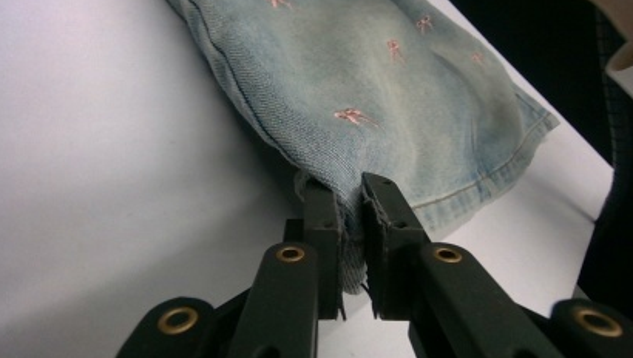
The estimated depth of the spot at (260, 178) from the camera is fifteen centimetres.
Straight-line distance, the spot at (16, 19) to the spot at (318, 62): thirteen centimetres.
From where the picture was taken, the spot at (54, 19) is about fifteen centimetres away.
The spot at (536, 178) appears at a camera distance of thirty-one centimetres.
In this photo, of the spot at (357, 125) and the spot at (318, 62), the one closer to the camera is the spot at (357, 125).
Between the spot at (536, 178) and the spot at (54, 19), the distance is thirty-seven centimetres.
